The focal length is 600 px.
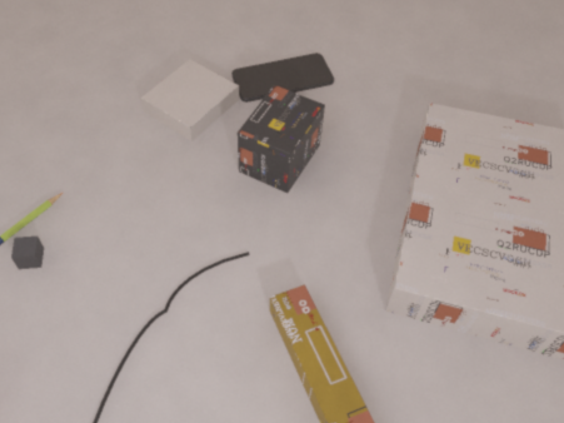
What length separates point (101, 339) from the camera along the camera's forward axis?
0.69 metres

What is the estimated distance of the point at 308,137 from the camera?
0.79m

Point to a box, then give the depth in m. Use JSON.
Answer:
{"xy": [280, 138], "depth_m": 0.764}

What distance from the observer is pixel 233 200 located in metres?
0.81

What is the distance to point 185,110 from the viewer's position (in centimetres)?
86.0

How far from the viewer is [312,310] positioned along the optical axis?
679 mm

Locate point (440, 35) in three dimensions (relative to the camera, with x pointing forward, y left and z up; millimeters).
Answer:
(1020, -263, 295)

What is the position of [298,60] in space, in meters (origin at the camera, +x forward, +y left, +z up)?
(0.963, -0.025, 0.243)

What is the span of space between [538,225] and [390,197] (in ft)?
0.60

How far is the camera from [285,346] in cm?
69.0

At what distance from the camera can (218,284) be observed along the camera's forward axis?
0.73m

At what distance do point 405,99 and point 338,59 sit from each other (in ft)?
0.44

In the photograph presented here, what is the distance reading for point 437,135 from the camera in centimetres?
80.8

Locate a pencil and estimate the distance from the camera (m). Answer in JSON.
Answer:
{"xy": [25, 220], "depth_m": 0.766}

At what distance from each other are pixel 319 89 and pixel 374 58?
0.387 feet

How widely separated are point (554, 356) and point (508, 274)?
0.10 m
